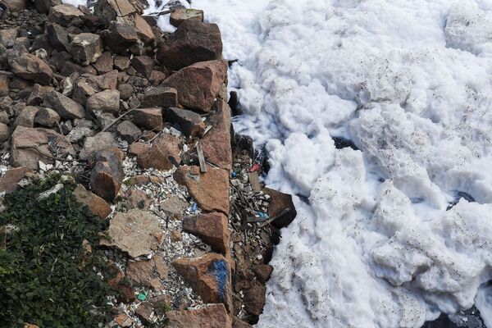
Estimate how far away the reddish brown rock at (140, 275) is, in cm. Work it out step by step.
Edge pixels: (126, 273), (154, 273)
Real size ≈ 18.4 cm
Size in the image = 154 - 126 = 28 px
Focal length ≈ 460 px
Distance from the camera = focal length · real size / size in the image = 460 · 18.4 / 28 = 302.3 cm
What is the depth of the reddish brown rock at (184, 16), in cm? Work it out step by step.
Edge pixels: (169, 19), (203, 12)
Real size ≈ 37.5 cm
Size in the image = √((203 - 169)² + (19 - 12)²) = 35 px
Distance from the camera = focal length · real size / size in the image = 460 · 37.5 / 35 = 492.9 cm
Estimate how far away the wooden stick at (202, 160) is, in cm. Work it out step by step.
Edge pixels: (198, 143), (204, 173)
Real size ≈ 23.5 cm
Size in the image = √((204 - 198)² + (173 - 143)²) = 31 px
Distance from the camera = focal length · real size / size in the image = 460 · 23.5 / 31 = 348.7 cm
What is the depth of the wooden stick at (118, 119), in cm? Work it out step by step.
Edge pixels: (101, 131), (135, 107)
Real size ≈ 34.2 cm
Size in the image = √((135 - 101)² + (131 - 107)²) = 42 px
Distance from the camera = focal length · real size / size in the image = 460 · 34.2 / 42 = 374.6 cm
